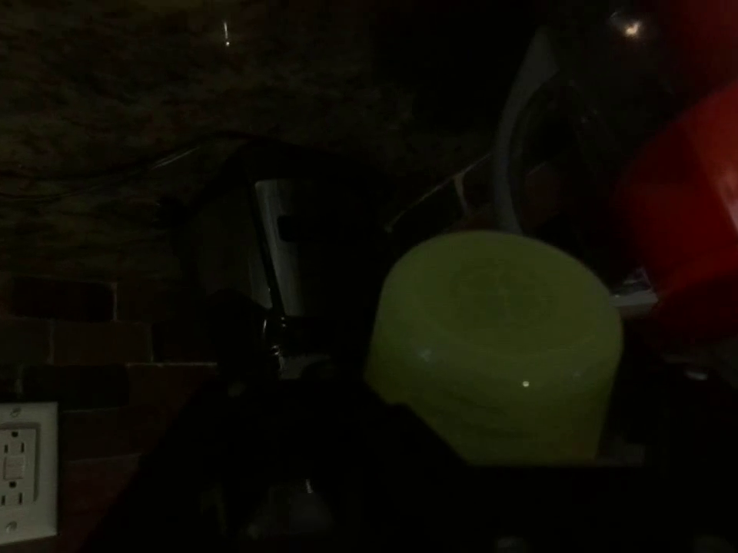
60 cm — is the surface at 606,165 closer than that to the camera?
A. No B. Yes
B.
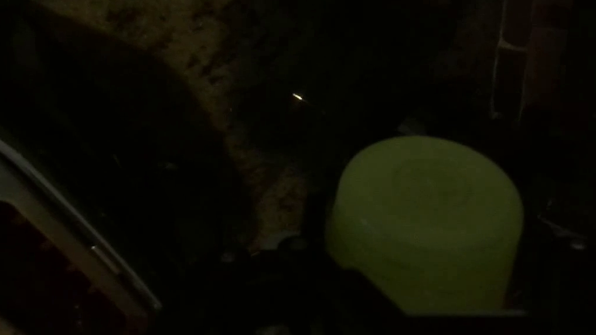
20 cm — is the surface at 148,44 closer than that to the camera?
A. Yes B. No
B.
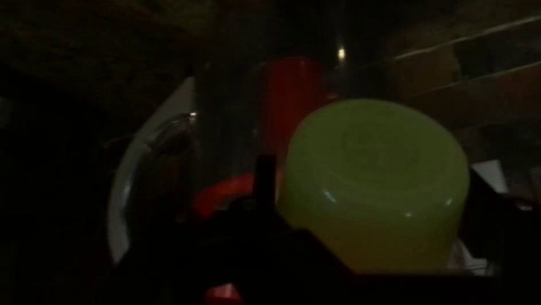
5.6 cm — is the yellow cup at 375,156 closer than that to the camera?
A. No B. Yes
A.
